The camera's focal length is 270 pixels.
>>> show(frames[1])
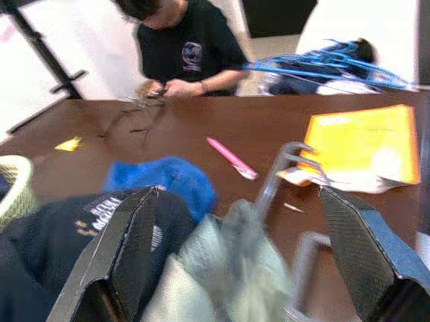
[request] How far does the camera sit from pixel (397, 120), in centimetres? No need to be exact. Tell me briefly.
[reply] Close to 35 centimetres.
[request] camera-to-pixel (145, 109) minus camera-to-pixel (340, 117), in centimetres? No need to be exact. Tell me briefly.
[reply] Depth difference is 28 centimetres.
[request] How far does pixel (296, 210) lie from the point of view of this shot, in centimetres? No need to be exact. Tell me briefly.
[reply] Roughly 30 centimetres from the viewpoint.
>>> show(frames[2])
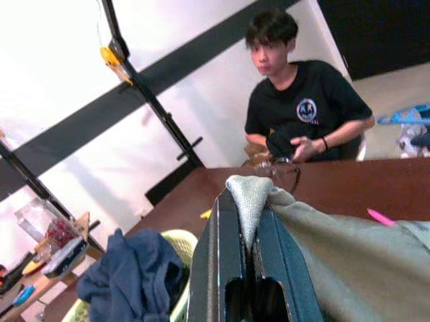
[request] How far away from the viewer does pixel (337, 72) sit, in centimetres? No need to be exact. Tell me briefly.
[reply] About 97 centimetres from the camera.
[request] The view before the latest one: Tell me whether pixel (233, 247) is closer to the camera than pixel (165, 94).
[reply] Yes
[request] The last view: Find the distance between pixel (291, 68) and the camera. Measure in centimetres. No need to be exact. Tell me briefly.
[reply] About 103 centimetres.
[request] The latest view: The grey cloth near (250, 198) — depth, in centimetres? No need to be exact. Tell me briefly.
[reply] It's roughly 9 centimetres from the lens.
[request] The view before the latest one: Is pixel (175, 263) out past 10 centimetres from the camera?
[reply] Yes
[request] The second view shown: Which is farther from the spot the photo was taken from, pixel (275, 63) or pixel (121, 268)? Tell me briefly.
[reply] Pixel (275, 63) is further.
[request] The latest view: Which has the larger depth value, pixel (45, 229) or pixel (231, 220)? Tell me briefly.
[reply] The farther one is pixel (45, 229).
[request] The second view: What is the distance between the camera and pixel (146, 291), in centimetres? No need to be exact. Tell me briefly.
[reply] 42 centimetres or so.
